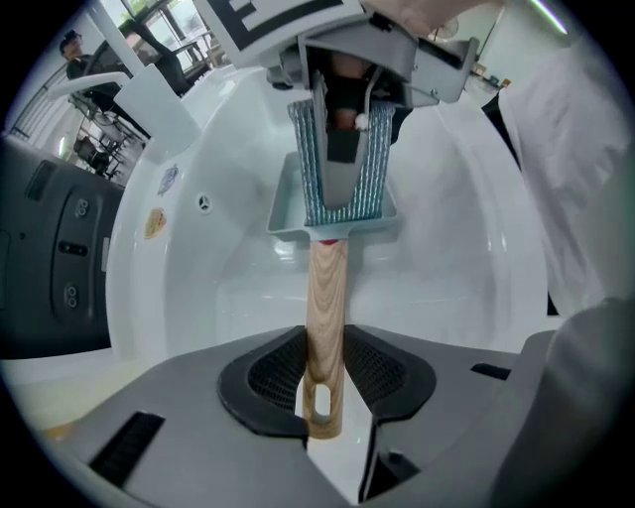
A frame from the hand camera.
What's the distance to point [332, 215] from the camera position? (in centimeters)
14.8 centimeters.

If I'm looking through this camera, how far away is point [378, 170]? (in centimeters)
11.9 centimeters.

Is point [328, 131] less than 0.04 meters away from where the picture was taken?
No.

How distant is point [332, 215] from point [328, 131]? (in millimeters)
82 millimeters.

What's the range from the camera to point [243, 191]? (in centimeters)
22.3 centimeters.

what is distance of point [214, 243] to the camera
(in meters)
0.170 meters.

